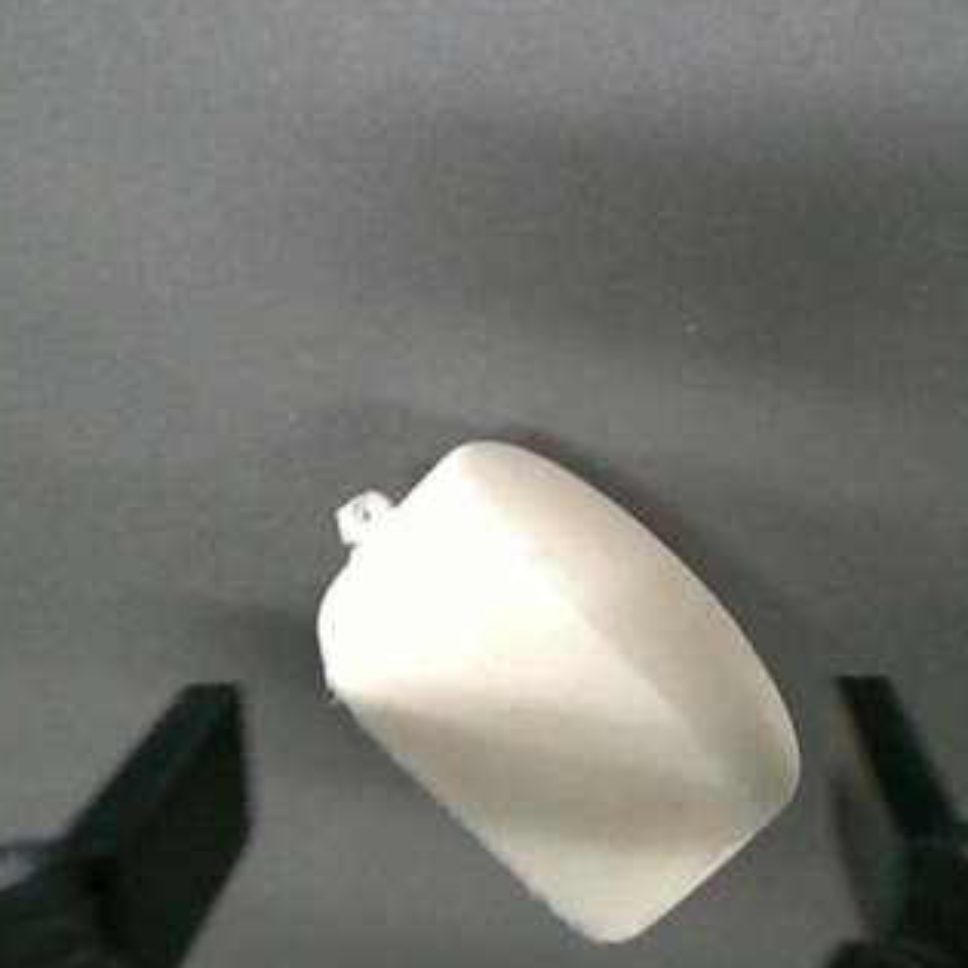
Is the bun small enough across to fit a 4 inches opening?
Options: Yes | No
Yes
how big is the bun lengthwise
Options: 8.6 inches | 1.7 inches | 2.9 inches | 5.0 inches
2.9 inches
